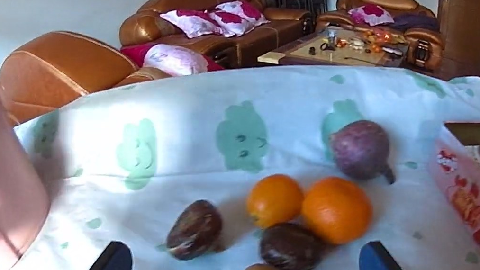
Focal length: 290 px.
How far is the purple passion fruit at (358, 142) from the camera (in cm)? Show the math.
True span ≈ 4.8 cm
Edge pixels: (356, 121), (364, 181)
Span in pixels = √((364 - 356)² + (181 - 121)²) = 61 px
Distance from the camera = focal length × true span / span in pixels = 290 × 4.8 / 61 = 22.8 cm
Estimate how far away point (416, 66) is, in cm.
272.3
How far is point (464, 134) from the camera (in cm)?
22.5
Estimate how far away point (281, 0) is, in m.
3.569
